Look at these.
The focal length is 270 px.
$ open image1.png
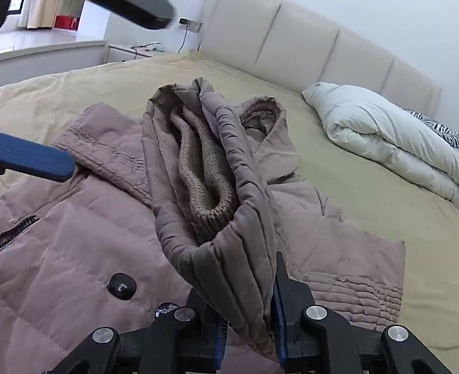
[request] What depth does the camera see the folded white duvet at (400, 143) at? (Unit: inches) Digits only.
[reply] 38.4
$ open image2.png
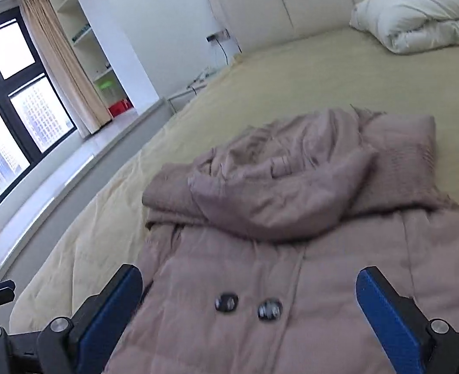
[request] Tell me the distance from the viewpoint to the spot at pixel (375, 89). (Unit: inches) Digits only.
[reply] 24.9
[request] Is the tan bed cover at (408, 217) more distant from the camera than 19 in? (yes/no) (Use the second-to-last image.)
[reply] Yes.
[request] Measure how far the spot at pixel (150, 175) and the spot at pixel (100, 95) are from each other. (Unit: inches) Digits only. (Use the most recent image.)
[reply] 77.5
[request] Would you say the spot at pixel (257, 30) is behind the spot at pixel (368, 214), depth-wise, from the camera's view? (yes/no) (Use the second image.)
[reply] Yes.
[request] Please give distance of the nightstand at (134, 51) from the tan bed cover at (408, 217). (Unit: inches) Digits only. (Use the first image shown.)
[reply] 75.7
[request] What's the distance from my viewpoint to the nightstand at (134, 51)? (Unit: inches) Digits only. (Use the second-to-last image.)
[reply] 66.6
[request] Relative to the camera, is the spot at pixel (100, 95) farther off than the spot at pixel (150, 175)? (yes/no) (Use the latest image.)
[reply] Yes.
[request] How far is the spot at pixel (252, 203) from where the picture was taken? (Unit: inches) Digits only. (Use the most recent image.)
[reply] 13.7
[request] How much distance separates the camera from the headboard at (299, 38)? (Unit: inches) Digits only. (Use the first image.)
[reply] 62.0
